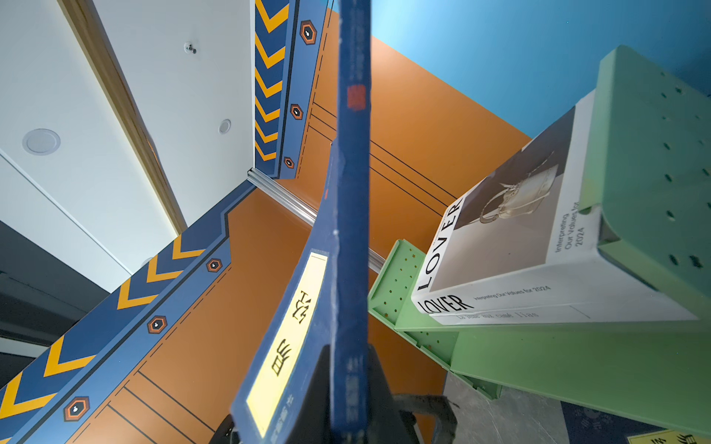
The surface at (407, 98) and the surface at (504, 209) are 37.3 cm apart.
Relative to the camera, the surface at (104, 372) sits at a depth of 60.5 cm.
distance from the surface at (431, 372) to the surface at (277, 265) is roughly 59.6 cm
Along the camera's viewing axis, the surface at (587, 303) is 17.5 cm out.
